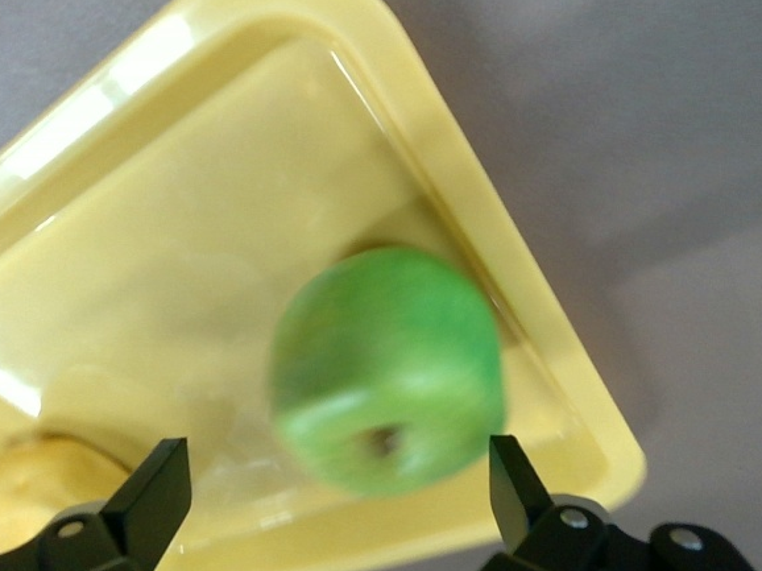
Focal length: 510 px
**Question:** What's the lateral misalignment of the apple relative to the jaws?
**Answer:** About 1.6 cm to the right.

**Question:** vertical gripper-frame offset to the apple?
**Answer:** Jog 1.8 cm up.

